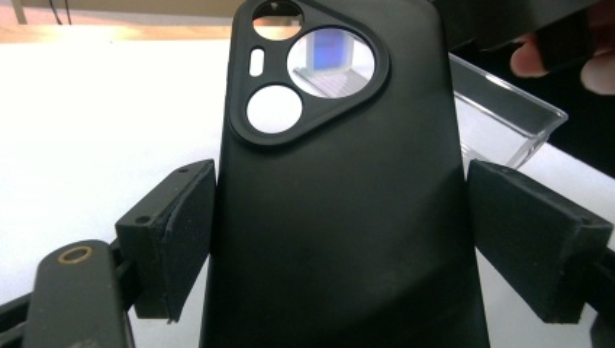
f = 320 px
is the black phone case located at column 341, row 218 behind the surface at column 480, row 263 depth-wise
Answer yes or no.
No
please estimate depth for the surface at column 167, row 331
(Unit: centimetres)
13.6 centimetres
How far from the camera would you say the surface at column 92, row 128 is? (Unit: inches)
8.7 inches
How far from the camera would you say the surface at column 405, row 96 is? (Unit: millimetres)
94 millimetres
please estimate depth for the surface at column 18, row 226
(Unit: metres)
0.154 metres
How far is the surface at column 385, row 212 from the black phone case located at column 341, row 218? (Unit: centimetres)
1.2 centimetres
